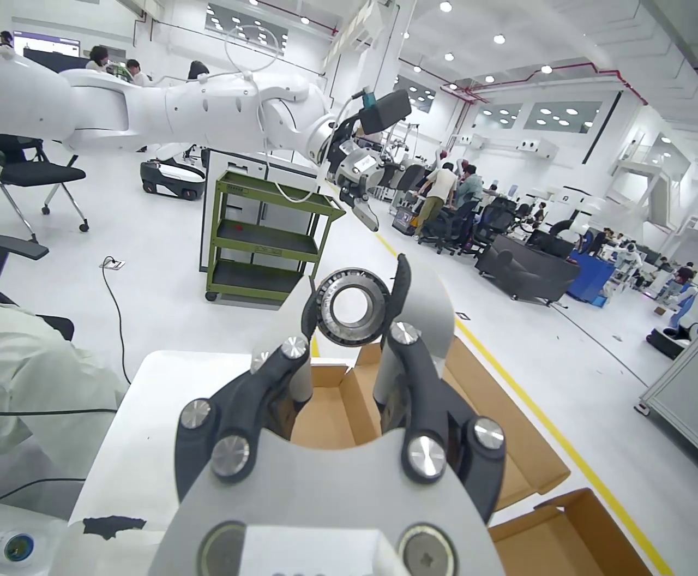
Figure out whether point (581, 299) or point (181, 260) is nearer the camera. point (181, 260)
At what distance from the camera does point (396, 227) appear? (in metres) 3.93
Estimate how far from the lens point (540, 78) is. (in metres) 4.52
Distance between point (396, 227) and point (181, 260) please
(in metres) 2.95
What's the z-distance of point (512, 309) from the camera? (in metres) 2.55
